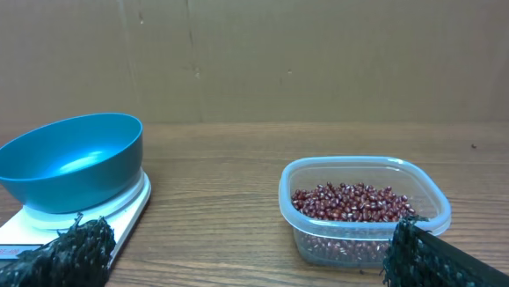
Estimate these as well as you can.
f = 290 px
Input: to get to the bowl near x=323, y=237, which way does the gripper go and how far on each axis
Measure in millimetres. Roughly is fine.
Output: 60 right, 117 down, 117 forward
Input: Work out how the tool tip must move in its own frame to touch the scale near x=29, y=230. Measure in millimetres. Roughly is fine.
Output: 261 left, 169 down, 176 forward
